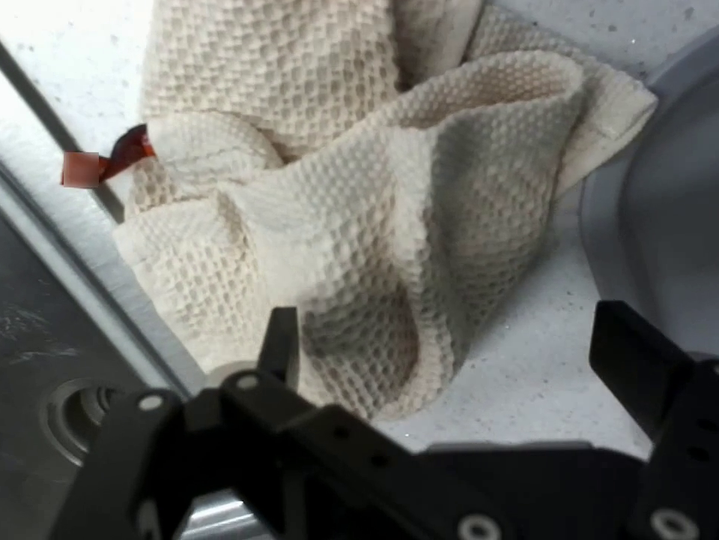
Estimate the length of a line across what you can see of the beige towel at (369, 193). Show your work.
True size ≈ 12.9 cm
Opposite edges: (148, 130), (539, 242)
Apparent size = sqrt((539 - 148)^2 + (242 - 130)^2) = 407 px
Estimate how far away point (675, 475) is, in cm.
7.8
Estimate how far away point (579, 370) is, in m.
0.23
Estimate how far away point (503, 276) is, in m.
0.18
